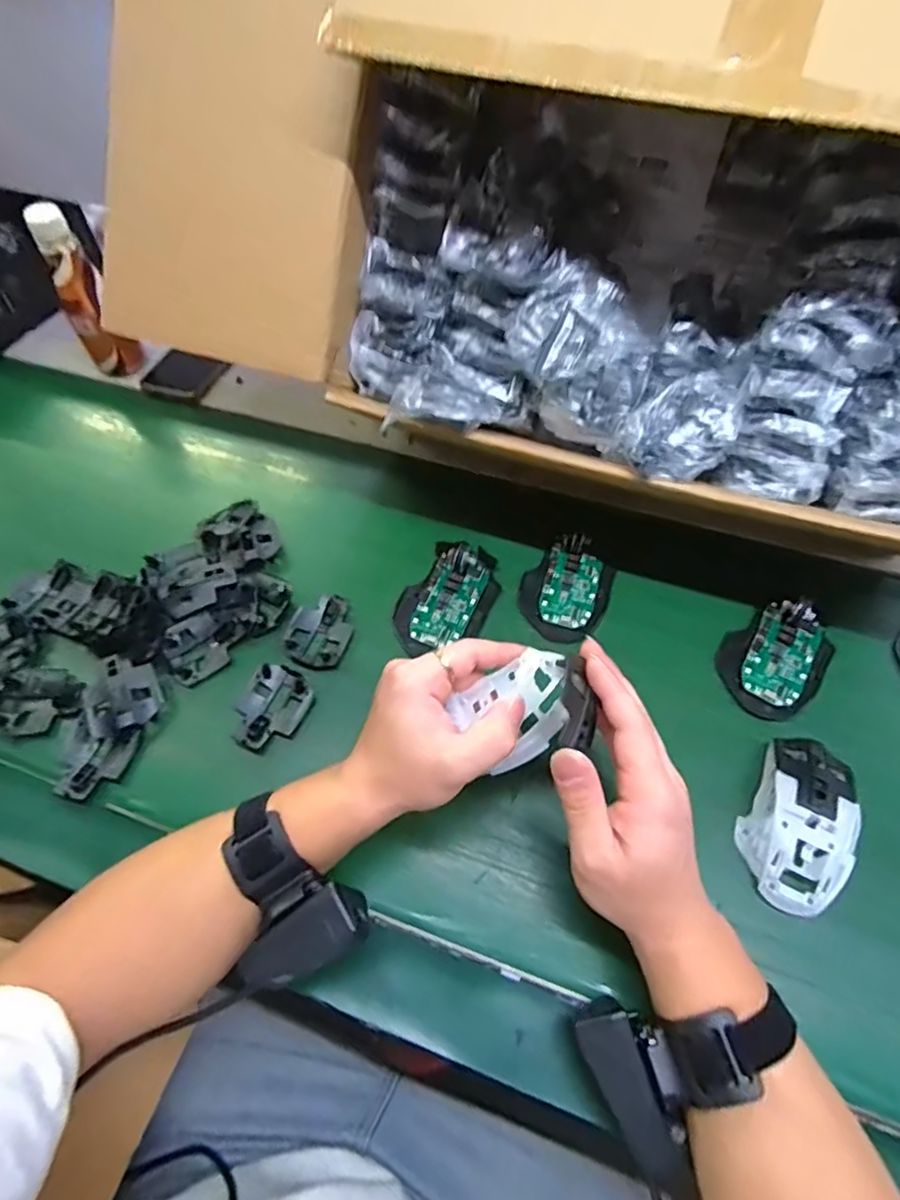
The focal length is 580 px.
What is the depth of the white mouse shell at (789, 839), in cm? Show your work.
Endpoints: (797, 738), (797, 917)
Real span ≈ 11.9 cm
Apparent span = 917 - 738 = 179 px
Distance from the camera = focal length × real span / apparent span = 580 × 11.9 / 179 = 38.6 cm
